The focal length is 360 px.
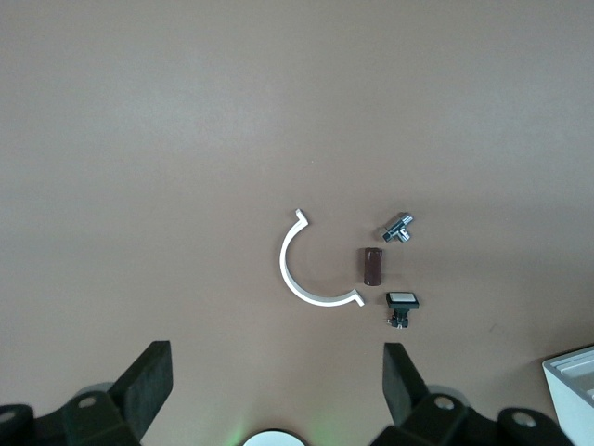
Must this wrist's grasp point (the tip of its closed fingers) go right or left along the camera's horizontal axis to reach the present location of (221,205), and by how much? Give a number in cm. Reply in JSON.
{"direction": "left", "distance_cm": 12.6}

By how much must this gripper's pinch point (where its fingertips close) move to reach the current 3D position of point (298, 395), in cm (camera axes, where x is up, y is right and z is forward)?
(-26.2, 0.7, 52.7)

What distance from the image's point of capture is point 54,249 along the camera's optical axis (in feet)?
2.139

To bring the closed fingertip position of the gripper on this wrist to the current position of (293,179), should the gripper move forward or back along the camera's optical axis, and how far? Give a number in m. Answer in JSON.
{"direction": "forward", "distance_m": 0.445}

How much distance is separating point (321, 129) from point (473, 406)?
0.590 m

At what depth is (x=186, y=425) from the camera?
0.714 meters

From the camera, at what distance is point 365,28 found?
1.830 feet

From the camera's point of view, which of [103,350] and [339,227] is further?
[103,350]

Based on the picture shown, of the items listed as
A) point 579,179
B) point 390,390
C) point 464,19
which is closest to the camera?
point 390,390

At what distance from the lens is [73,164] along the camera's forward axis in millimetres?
620

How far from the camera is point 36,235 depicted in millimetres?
647

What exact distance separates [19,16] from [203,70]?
306 mm

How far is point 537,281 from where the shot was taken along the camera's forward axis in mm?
627

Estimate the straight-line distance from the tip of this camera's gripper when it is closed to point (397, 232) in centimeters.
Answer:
47.2

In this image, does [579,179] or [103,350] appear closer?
[579,179]

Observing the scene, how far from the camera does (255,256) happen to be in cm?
63.9

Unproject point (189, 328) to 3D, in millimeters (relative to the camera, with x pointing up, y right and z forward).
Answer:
(-190, -206, 672)

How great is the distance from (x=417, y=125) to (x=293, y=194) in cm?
23.1

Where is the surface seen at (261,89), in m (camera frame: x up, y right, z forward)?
(0.223, -0.063, 0.583)

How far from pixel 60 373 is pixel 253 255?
46.1cm

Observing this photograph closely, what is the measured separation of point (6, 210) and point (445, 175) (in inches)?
30.42

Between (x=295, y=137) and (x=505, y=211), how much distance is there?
37.5 centimetres

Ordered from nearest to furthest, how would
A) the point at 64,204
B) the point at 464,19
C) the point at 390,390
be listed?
the point at 390,390 < the point at 464,19 < the point at 64,204

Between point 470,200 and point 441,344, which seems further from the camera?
point 441,344

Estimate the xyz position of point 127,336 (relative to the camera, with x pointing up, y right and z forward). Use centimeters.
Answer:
(-20.9, -32.8, 68.1)

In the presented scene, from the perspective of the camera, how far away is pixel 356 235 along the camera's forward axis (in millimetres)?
624

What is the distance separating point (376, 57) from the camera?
0.565m
